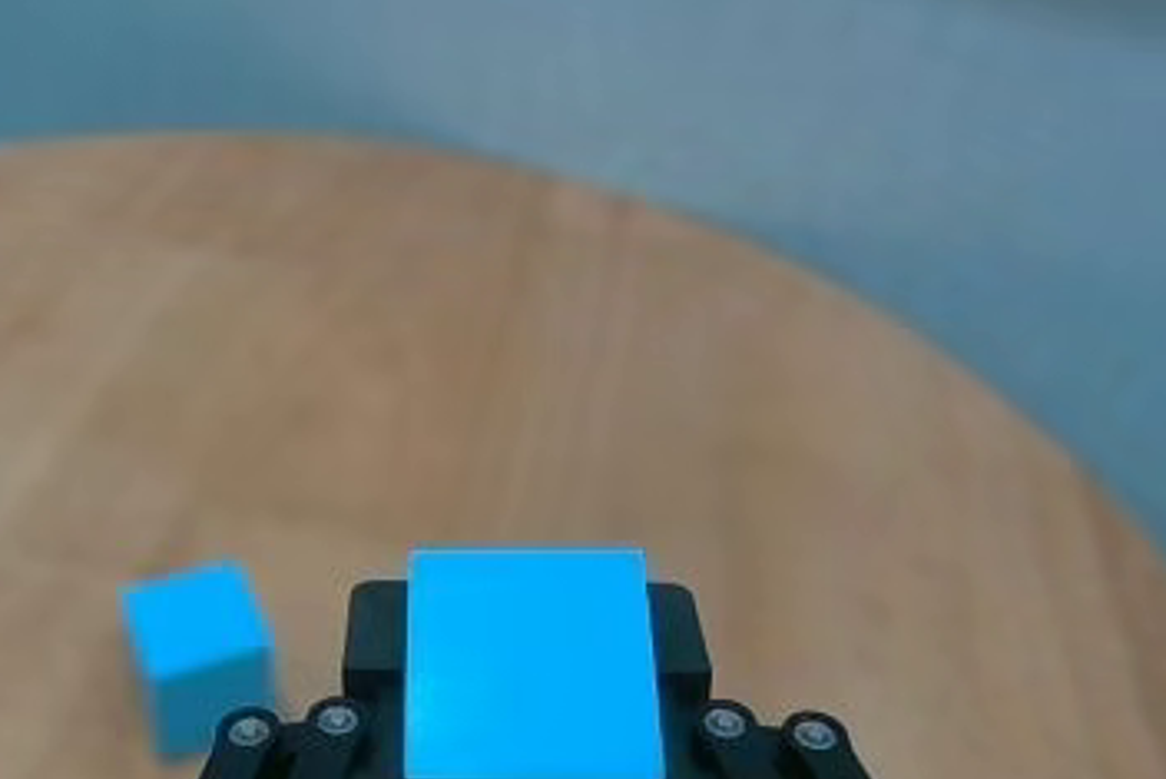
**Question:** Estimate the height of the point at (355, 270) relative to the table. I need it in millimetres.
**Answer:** around 0 mm

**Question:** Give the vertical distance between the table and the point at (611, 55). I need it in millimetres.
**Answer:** around 60 mm

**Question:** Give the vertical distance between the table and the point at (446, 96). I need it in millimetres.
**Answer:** around 22 mm

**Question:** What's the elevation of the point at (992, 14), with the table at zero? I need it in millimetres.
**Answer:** around 110 mm

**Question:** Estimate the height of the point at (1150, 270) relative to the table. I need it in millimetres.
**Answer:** around 29 mm

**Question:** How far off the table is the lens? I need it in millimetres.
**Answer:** around 272 mm

